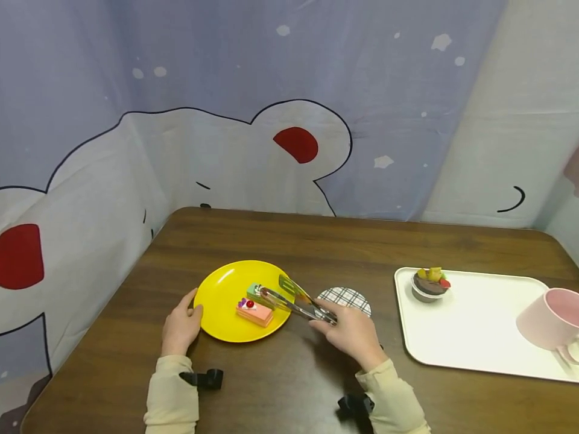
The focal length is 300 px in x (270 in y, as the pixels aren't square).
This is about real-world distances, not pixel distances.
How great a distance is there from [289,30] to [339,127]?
213mm

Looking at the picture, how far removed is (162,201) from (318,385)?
61.4 cm

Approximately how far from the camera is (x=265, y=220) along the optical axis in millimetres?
827

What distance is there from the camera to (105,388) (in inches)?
18.88

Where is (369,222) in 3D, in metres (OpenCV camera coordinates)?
(0.221, 0.017, 0.817)

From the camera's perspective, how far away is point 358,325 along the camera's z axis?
45.0cm

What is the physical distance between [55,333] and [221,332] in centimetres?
27.5

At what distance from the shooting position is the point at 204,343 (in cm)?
54.2

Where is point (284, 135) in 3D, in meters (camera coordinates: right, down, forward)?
(-0.012, -0.204, 0.671)

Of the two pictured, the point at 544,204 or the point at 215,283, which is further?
the point at 544,204

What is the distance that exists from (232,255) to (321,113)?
0.423 meters

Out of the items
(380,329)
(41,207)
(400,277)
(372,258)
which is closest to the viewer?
(41,207)

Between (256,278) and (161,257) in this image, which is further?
(161,257)

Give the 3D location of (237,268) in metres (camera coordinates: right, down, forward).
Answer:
(-0.109, 0.119, 0.614)

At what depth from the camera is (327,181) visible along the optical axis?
747mm

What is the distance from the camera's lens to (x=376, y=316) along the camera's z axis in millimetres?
574

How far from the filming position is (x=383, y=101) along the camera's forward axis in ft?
1.936

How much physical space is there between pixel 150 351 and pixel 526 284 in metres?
0.772

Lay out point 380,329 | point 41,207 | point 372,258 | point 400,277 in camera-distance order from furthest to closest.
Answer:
point 372,258 → point 400,277 → point 380,329 → point 41,207

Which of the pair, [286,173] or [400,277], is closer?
[400,277]

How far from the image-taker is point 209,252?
748mm

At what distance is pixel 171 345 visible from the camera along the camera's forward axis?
46.7 cm

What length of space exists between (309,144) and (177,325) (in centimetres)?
48.2
